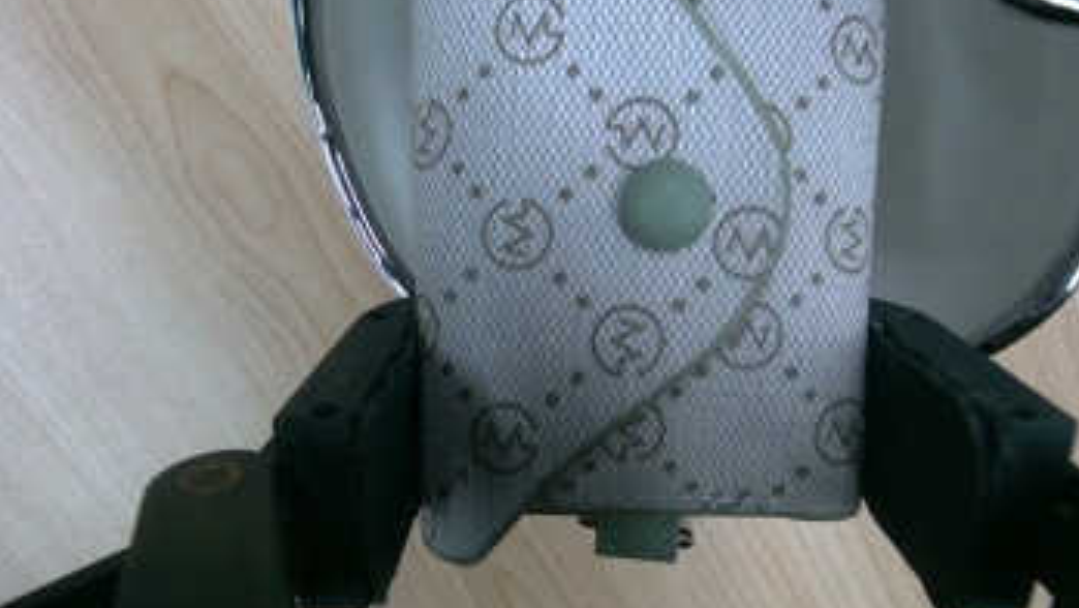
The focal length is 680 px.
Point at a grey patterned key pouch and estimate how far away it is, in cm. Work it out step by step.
Position in the image: (646, 66)
Edge pixels: (423, 245), (869, 245)
Span in pixels = 869 − 423 = 446 px
Physical span ≈ 5.4 cm
Distance from the camera = focal length × physical span / span in pixels = 680 × 5.4 / 446 = 8.2 cm
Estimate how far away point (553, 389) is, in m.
0.082
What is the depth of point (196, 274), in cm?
17.6
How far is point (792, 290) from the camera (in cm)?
8.0
